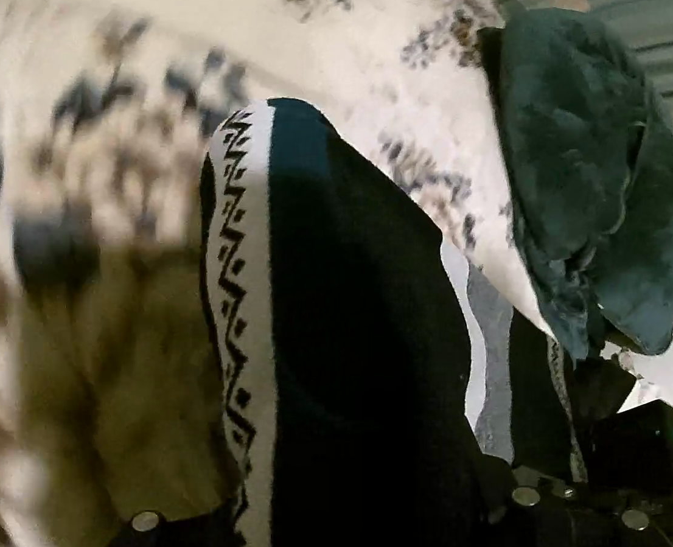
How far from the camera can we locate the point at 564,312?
21.63 inches

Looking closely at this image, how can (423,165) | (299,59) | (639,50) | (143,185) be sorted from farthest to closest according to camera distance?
(639,50), (423,165), (299,59), (143,185)

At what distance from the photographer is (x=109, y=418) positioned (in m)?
0.12

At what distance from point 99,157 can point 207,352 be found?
10.6 cm

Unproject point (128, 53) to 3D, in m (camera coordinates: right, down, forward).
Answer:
(-0.117, -0.124, 0.156)

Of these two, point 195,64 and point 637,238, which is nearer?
point 195,64

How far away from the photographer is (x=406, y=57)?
0.38 metres

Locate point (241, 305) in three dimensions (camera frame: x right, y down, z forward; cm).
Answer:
(-2.3, 0.7, 8.8)

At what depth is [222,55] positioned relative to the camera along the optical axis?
0.20m

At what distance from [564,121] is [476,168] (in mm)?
206

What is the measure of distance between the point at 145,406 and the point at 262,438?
0.310 ft

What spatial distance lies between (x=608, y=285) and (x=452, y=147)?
1.435 ft

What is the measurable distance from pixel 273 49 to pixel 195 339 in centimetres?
20.9

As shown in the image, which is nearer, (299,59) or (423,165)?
(299,59)

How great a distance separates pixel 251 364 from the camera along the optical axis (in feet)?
0.27

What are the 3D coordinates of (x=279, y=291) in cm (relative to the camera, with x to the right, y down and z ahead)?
(-1.3, 0.4, 8.7)

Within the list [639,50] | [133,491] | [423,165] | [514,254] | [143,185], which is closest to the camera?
[133,491]

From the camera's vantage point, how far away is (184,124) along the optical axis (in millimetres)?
177

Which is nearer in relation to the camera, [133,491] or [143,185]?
[133,491]

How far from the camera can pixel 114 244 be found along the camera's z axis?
143 millimetres

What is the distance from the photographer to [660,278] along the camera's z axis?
0.57m

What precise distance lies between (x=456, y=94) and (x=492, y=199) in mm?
159

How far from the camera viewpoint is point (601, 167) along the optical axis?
50.9 centimetres
